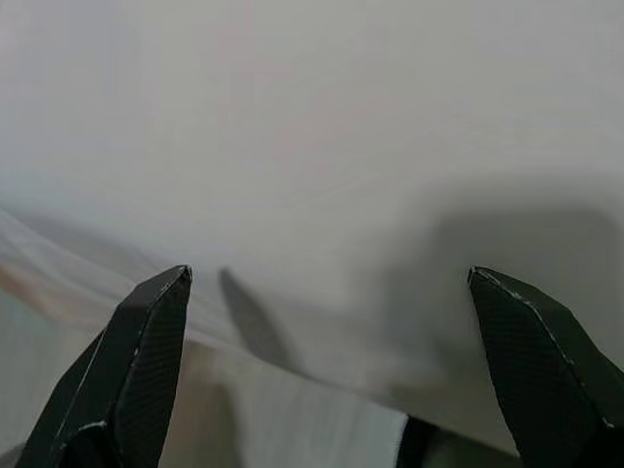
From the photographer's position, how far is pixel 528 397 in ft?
0.28

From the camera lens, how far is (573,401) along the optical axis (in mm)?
74

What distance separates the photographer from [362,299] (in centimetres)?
13.0

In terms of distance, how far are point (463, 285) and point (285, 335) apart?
60 millimetres

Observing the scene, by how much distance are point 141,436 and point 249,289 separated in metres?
0.07

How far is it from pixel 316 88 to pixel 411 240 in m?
0.05

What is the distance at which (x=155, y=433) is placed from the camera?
0.08m

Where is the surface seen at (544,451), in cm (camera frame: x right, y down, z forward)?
(3.9, 3.7, 8.1)

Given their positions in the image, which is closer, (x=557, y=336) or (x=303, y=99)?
(x=557, y=336)

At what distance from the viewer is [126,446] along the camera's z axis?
69mm

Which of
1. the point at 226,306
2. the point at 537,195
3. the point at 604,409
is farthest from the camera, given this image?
the point at 226,306

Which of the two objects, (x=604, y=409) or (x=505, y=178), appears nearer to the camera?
(x=604, y=409)

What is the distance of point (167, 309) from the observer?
0.09 meters

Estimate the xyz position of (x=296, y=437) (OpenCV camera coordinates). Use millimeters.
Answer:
(-19, 247, 575)

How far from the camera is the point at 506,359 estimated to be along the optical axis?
9.4cm

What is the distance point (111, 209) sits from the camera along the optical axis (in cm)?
15.9

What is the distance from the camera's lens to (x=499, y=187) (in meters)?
0.11

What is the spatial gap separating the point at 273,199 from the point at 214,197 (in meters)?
0.02

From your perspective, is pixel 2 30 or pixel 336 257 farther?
pixel 2 30

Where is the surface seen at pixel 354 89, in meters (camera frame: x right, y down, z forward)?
(0.011, -0.039, 0.125)

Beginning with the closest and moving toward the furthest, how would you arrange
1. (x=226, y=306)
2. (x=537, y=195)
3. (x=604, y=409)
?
(x=604, y=409) → (x=537, y=195) → (x=226, y=306)

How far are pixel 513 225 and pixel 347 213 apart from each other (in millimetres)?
40

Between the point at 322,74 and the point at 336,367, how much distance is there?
8.9cm
